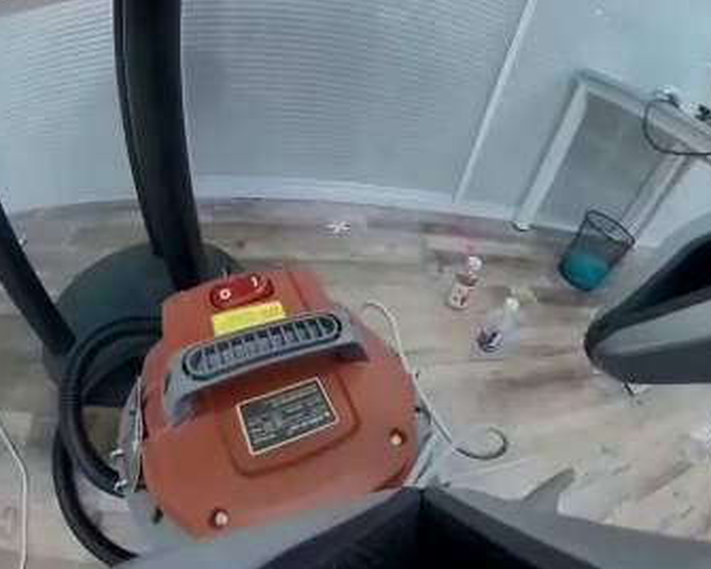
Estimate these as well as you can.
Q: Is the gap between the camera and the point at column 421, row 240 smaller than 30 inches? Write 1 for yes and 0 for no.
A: 0
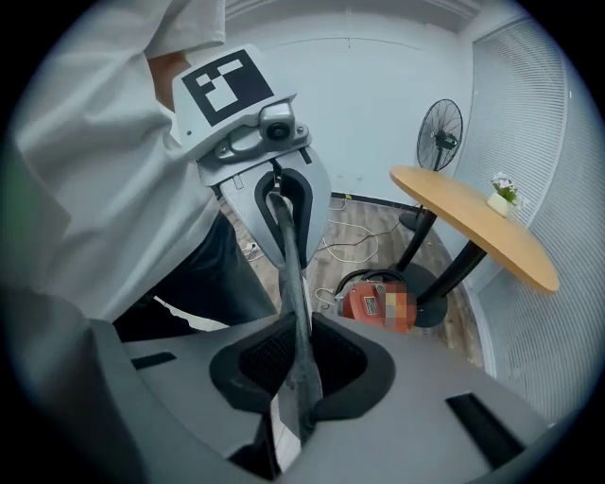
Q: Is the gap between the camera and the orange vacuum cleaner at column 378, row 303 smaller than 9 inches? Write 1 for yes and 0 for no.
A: 0
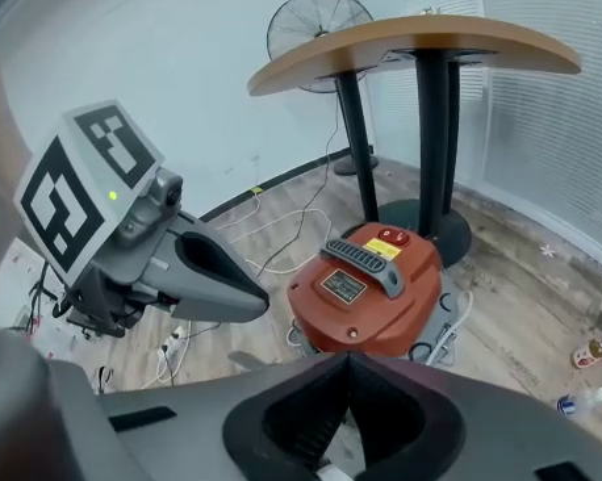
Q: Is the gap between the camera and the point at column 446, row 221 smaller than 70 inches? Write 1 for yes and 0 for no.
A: 1
